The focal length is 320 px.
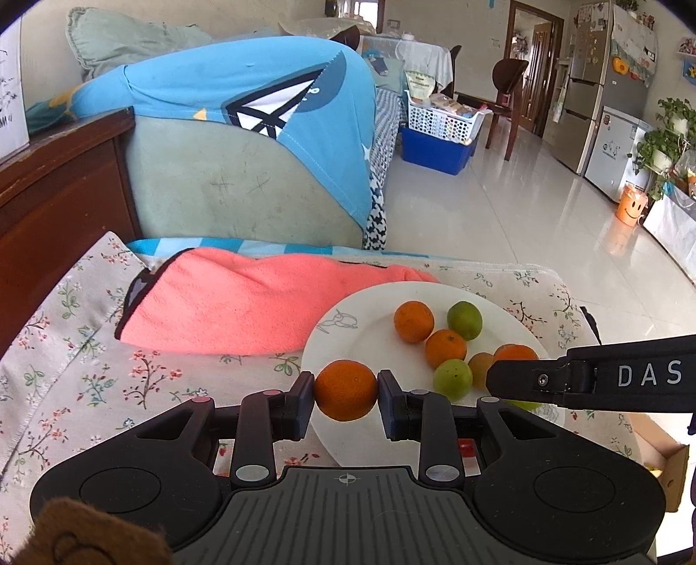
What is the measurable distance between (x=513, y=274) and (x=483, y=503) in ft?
1.18

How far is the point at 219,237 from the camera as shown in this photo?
0.40 m

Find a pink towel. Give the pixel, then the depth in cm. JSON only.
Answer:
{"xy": [244, 299], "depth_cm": 25.4}

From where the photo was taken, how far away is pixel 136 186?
13.94 inches

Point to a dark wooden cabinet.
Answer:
(57, 174)

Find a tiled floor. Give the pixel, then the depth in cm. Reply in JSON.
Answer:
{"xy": [521, 226], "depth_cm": 122.2}

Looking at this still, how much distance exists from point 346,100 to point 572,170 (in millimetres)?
3006

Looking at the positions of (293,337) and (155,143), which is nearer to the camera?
(293,337)

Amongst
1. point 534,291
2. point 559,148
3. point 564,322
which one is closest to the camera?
point 564,322

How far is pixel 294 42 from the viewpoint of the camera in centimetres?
25.0

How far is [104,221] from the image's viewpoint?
1.009 ft

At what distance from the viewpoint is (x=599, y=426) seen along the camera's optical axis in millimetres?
204

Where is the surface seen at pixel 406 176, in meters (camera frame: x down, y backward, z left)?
(-0.605, -1.482, -0.279)

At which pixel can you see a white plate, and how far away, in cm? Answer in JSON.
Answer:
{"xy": [369, 343], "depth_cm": 25.2}

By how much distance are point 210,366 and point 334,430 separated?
112 mm

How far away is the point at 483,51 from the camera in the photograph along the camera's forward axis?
122.57 inches

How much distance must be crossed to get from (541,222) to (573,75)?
2.34 meters

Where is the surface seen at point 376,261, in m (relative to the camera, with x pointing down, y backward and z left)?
(-0.043, -0.354, -0.030)

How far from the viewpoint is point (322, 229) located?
0.38 m

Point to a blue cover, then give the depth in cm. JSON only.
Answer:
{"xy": [244, 99], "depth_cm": 27.7}

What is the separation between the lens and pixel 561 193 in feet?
5.60

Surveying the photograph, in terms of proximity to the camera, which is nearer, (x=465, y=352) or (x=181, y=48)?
(x=465, y=352)
